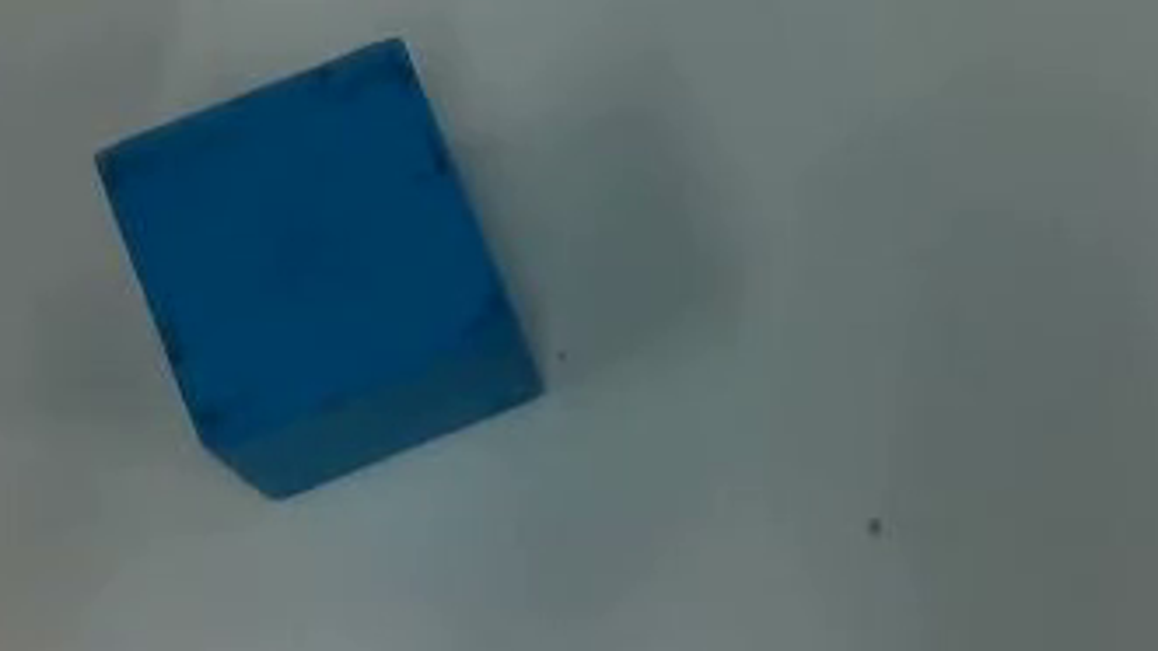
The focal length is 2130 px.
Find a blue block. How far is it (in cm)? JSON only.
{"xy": [313, 260], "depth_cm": 31.2}
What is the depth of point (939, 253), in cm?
36.2
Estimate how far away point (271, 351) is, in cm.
30.9
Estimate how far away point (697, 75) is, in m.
0.371
